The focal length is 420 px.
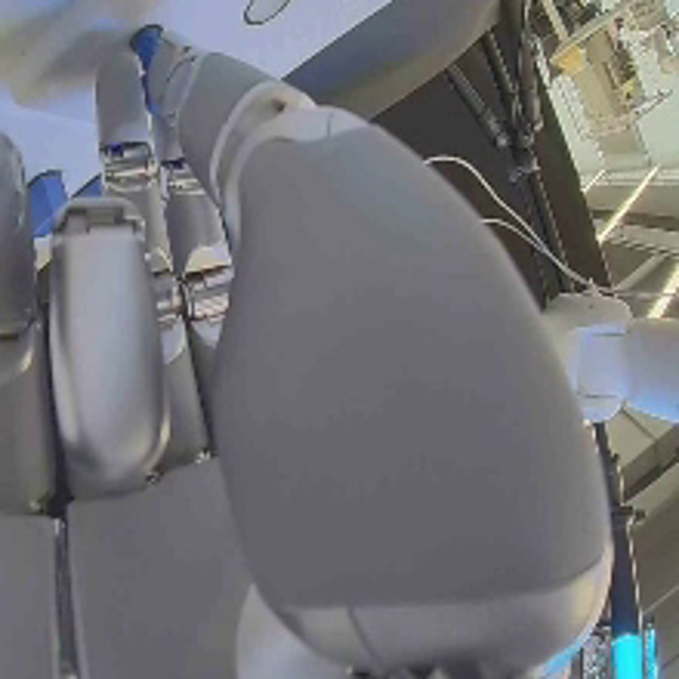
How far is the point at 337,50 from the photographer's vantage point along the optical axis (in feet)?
0.814

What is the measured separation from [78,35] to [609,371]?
0.524m

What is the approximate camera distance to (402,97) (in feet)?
2.063

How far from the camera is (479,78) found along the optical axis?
0.643m

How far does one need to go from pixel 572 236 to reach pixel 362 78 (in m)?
1.279

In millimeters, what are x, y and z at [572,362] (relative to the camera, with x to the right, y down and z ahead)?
(259, 32, 437)

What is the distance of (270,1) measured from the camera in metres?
0.136

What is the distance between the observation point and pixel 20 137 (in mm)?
113

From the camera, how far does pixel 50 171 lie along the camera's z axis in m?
0.147

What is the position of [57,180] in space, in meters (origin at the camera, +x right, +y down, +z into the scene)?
(-0.123, -0.050, 0.148)

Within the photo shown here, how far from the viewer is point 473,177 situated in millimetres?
665

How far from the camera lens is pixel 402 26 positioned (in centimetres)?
27.9

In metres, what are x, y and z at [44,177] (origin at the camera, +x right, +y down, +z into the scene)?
(-0.126, -0.049, 0.142)

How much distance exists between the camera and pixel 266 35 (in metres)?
0.162
